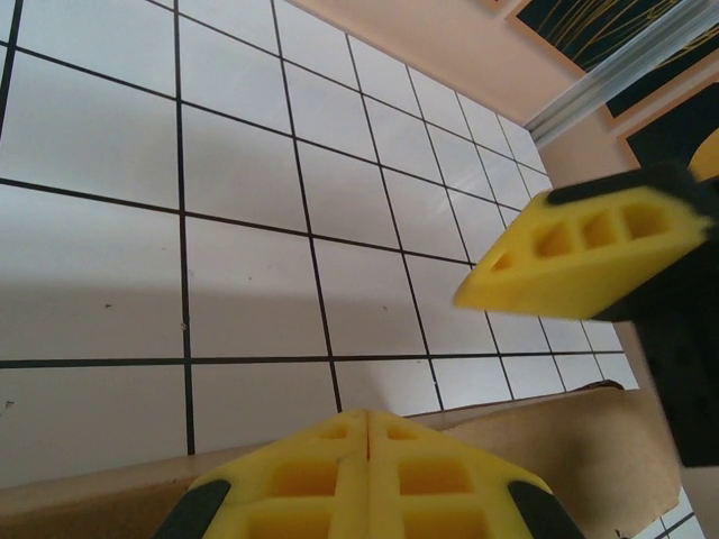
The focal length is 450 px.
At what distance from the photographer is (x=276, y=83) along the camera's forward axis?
0.41 m

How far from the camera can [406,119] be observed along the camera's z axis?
52.7 centimetres

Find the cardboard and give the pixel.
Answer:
(562, 450)

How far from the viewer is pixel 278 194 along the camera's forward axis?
35.2 cm

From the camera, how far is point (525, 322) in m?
0.49

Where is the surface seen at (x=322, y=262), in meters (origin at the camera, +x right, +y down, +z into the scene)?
(-0.027, -0.008, 0.349)

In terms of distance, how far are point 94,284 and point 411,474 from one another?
0.23 meters

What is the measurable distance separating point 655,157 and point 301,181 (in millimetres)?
596

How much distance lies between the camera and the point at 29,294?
0.22 m

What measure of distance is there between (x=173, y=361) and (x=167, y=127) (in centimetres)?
17.0

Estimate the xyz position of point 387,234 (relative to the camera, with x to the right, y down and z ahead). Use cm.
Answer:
(2.7, -3.5, 41.2)

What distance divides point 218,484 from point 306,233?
0.968 feet

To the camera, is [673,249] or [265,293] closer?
[673,249]

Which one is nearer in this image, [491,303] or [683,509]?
[491,303]

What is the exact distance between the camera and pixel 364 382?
322mm

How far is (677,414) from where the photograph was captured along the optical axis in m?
0.14

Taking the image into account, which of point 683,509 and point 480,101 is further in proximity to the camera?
point 480,101

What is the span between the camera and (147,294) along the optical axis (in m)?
0.26
